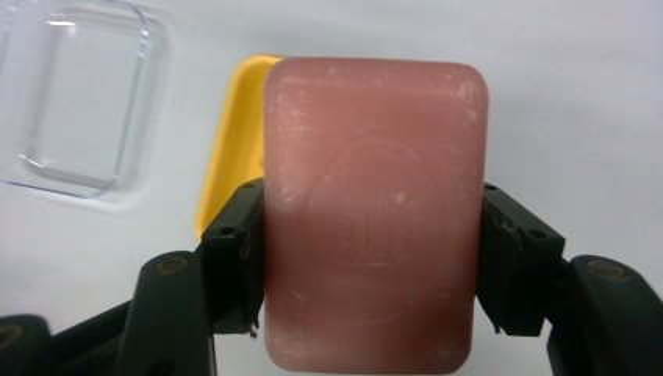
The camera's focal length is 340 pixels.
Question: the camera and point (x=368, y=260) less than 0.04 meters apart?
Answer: nope

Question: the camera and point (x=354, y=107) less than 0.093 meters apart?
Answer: yep

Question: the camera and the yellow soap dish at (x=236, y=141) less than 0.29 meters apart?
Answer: yep

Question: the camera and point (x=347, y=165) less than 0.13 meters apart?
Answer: yep

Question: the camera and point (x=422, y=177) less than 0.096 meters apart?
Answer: yep

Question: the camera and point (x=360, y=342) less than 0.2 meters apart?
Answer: yep

